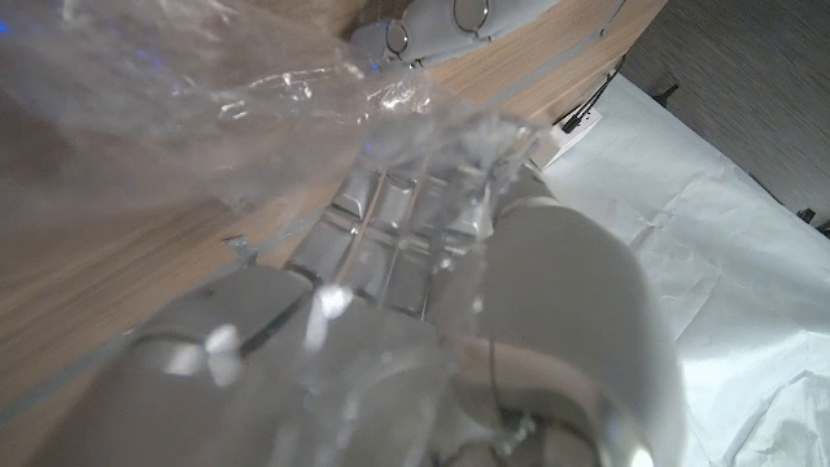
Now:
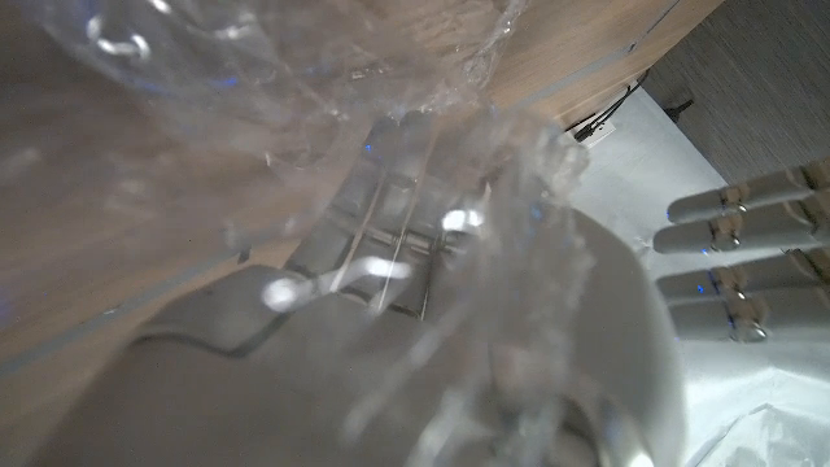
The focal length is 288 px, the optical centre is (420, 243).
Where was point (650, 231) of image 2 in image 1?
[652, 210]
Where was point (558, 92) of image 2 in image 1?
[537, 83]
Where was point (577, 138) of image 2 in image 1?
[565, 129]
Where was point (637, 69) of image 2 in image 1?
[612, 55]
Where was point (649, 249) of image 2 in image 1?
[654, 228]
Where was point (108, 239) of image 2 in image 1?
[119, 251]
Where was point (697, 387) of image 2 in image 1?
[726, 361]
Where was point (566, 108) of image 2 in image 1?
[548, 100]
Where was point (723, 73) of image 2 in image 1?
[702, 54]
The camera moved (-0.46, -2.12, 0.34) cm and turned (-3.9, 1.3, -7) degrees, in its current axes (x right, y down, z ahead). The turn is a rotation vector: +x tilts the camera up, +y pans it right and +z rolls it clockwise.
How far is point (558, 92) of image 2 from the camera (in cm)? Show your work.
Match in image 1: (537, 83)
Lens distortion: small, but non-square pixels can throw off triangulation
Estimated depth ~ 32.5 cm
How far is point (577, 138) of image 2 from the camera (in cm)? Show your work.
Match in image 1: (565, 129)
Lens distortion: small, but non-square pixels can throw off triangulation
Estimated depth ~ 55.1 cm
